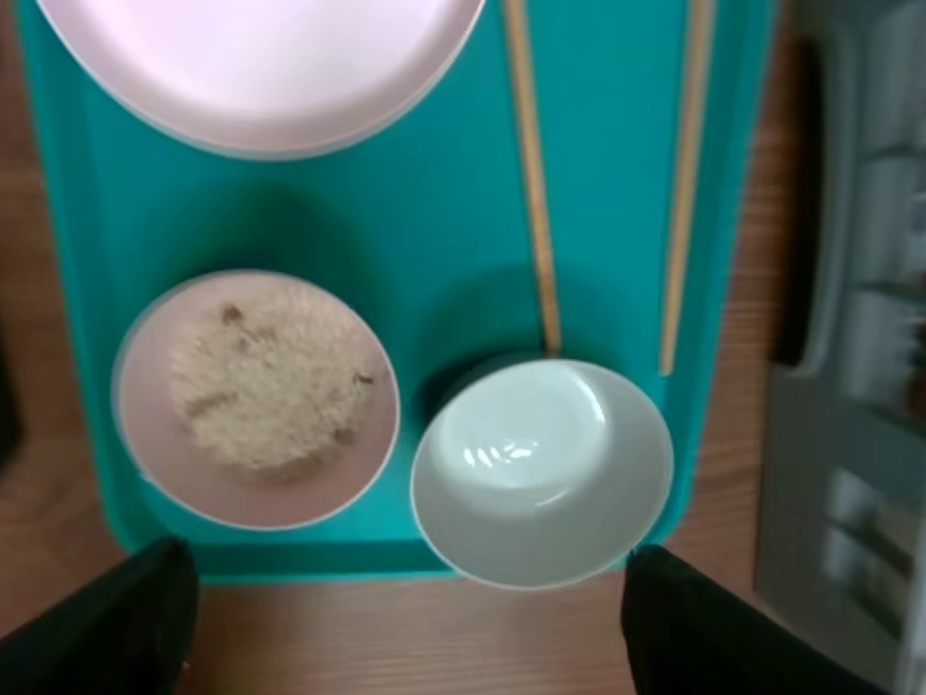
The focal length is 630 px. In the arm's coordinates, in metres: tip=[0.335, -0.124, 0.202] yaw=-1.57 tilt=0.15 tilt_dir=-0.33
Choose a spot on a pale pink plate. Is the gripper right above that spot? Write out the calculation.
Pale pink plate: at (249, 504)
Where the gripper would land: (390, 281)
Offset right in the image ≈ -0.067 m
Offset up in the image ≈ -0.101 m
Image right, in the arm's axes = (cos(yaw), sin(yaw)) = (cos(-1.57), sin(-1.57)) = (0.001, -1.000)
Image up, in the arm's axes = (-sin(yaw), cos(yaw)) = (1.000, 0.001)
Move = offset right × image right + offset up × image up = -0.067 × (0.001, -1.000) + (-0.101) × (1.000, 0.001) = (-0.101, 0.067) m
New position = tip + move = (0.335, -0.124) + (-0.101, 0.067) = (0.234, -0.057) m
Distance to move = √((-0.101)² + 0.067²) = 0.121 m
Lined up (within 0.02 m)? 0.121 ≥ 0.02, so no
